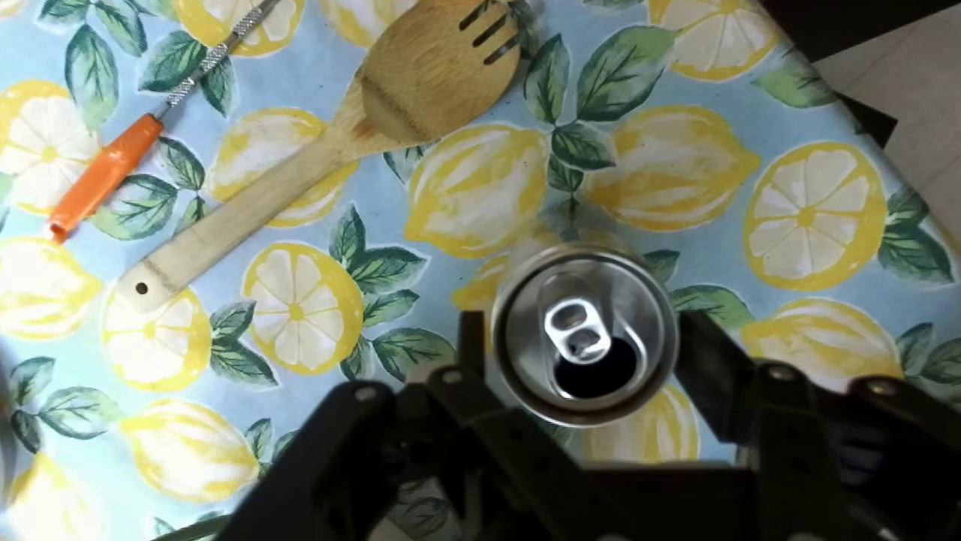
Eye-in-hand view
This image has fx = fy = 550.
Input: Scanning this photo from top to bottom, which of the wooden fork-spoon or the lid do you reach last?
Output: The lid.
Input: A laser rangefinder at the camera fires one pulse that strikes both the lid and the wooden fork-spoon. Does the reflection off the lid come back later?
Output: No.
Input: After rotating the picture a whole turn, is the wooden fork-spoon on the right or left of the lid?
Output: Left.
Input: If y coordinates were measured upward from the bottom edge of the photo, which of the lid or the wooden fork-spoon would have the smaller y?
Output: The lid.
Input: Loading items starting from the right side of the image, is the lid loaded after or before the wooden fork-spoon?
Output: Before.
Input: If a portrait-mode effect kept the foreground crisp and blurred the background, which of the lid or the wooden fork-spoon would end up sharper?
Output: The lid.
